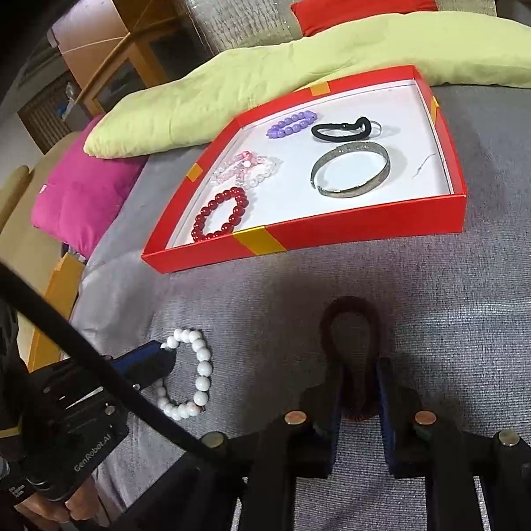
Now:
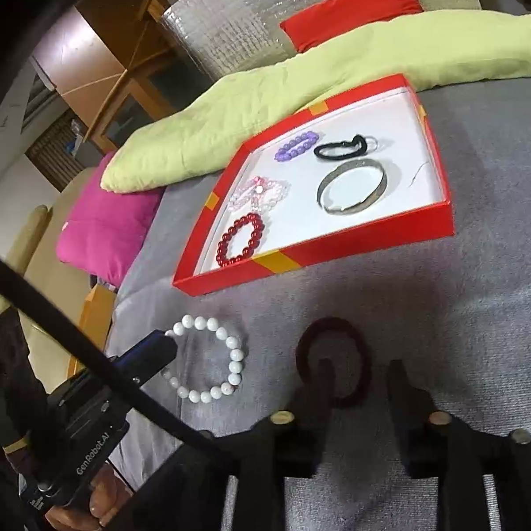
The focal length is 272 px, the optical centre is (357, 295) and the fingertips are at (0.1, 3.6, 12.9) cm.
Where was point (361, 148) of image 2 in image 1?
[364, 132]
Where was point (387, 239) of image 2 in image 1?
[387, 228]
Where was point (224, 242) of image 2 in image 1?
[202, 216]
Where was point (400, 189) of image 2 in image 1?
[404, 178]
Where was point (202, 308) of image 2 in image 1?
[170, 287]
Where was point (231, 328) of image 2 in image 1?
[201, 313]
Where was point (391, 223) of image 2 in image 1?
[394, 211]
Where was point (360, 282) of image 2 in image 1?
[353, 272]
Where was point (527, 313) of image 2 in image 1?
out of view
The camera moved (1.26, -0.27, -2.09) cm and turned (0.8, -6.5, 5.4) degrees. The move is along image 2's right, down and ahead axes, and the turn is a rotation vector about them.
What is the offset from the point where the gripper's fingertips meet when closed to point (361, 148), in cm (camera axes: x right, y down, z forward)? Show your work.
Match in image 1: (364, 132)
Lens distortion: too large to triangulate
Estimated depth ~ 22.4 cm
Right of the camera ~ 0.4 cm
Down from the camera ~ -13.5 cm
From the fingertips = (right, down, depth) - fingertips = (0.4, -13.5, 22.4) - (0.1, 3.6, 12.9) = (0.3, -17.1, 9.5) cm
If I closed now, would that point be between the fingertips? no
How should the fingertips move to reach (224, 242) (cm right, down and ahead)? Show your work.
Match in image 1: (202, 216)
Lens distortion: too large to triangulate
Estimated depth ~ 25.4 cm
Right of the camera ~ -13.9 cm
Down from the camera ~ -5.6 cm
From the fingertips = (right, down, depth) - fingertips = (-13.9, -5.6, 25.4) - (0.1, 3.6, 12.9) = (-14.0, -9.2, 12.5) cm
If I closed now, would that point be between the fingertips? no
